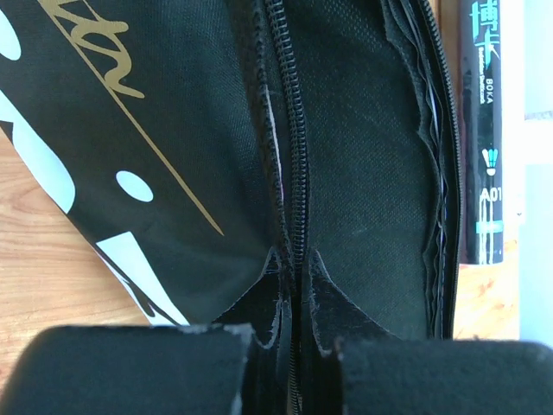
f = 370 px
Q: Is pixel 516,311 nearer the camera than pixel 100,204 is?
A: No
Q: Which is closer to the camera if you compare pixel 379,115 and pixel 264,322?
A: The closer one is pixel 264,322.
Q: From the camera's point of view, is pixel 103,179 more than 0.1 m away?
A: Yes
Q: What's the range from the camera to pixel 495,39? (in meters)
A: Roughly 0.417 m from the viewpoint.
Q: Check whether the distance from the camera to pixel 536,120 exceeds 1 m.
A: No
